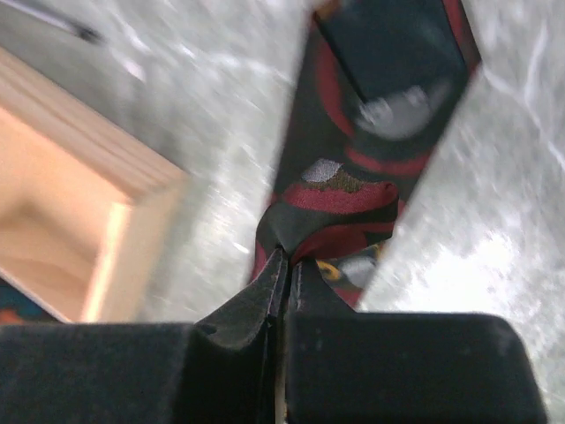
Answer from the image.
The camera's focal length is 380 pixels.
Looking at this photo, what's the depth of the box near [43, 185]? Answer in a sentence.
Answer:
Measured from the camera, the box near [43, 185] is 28.7 centimeters away.
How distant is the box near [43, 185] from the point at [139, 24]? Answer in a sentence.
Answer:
The distance from the point at [139, 24] to the box near [43, 185] is 14.4 centimeters.
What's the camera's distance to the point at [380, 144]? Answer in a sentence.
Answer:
The image puts the point at [380, 144] at a depth of 17.7 centimeters.
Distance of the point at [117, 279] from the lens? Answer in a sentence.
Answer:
The camera's distance to the point at [117, 279] comes out to 23.9 centimeters.
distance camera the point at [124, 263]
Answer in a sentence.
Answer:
The camera is separated from the point at [124, 263] by 23.5 centimeters.
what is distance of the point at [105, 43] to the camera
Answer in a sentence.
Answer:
The image puts the point at [105, 43] at a depth of 23.0 centimeters.
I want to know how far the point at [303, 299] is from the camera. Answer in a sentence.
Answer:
The camera's distance to the point at [303, 299] comes out to 9.3 centimeters.
